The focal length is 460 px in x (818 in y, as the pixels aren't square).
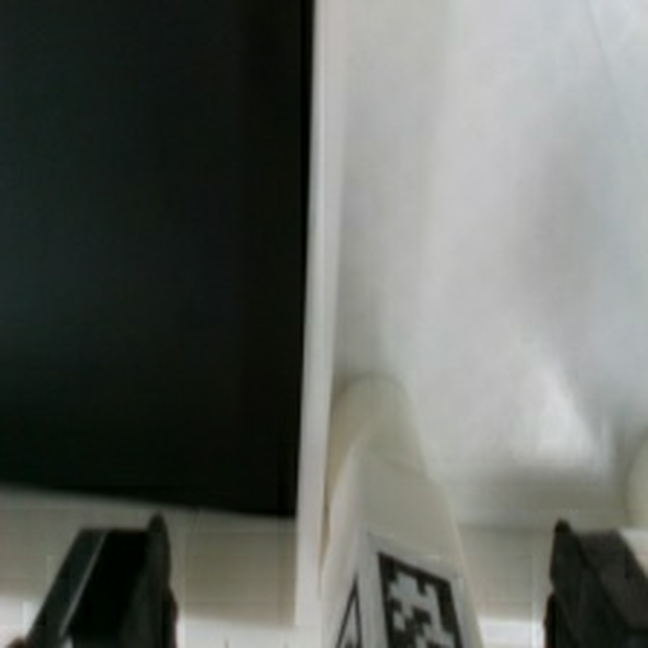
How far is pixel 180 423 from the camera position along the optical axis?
6.39 inches

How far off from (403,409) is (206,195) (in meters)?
0.08

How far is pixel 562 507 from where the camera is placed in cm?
17.5

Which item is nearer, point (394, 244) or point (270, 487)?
point (394, 244)

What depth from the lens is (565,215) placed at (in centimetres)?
14.4

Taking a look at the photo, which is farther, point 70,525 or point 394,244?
point 70,525

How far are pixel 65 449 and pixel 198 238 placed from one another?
69 mm

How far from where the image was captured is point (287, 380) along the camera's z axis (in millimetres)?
159

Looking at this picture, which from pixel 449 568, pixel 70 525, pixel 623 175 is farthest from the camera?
pixel 70 525

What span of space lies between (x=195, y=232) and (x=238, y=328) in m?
0.02

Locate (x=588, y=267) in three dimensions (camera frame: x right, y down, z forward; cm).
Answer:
(8.5, -0.9, 15.0)

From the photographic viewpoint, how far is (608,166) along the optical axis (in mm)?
141

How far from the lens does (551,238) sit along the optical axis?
14.6cm

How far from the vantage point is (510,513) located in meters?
0.17

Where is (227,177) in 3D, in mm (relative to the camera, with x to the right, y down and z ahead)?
(-31, -24, 139)

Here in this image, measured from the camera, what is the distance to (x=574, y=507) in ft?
0.57

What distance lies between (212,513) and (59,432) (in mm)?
56

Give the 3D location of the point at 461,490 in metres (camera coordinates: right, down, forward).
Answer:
(0.050, 0.036, 0.171)

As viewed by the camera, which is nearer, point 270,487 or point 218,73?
point 218,73

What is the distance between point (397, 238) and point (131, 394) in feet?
0.31

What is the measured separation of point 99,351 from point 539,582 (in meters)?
0.16

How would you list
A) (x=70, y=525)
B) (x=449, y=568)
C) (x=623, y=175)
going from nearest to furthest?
(x=449, y=568) → (x=623, y=175) → (x=70, y=525)

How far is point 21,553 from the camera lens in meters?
0.16
